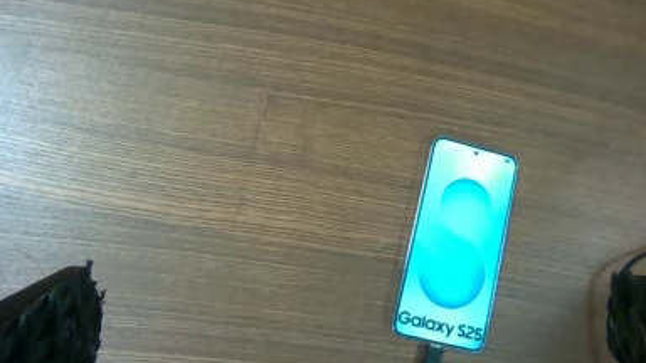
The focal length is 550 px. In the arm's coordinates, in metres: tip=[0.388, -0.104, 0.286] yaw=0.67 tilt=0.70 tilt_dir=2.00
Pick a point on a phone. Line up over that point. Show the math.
Phone: pixel (470, 178)
Spot straight below the gripper: (277, 244)
Gap right in the picture: about 0.142 m
Gap up in the picture: about 0.050 m
Picture right, in the arm's axes = (cos(yaw), sin(yaw)) = (cos(0.67), sin(0.67)) = (0.784, 0.621)
Picture up, in the arm's axes = (-sin(yaw), cos(yaw)) = (-0.621, 0.784)
Move = gap right * picture right + gap up * picture up = 0.142 * (0.784, 0.621) + 0.050 * (-0.621, 0.784) = (0.080, 0.127) m
Target = tip + move = (0.388, -0.104) + (0.080, 0.127) = (0.468, 0.023) m
Distance to move = sqrt(0.080^2 + 0.127^2) = 0.150 m
Lined up before the move (within 0.02 m)? 0.150 >= 0.02, so no
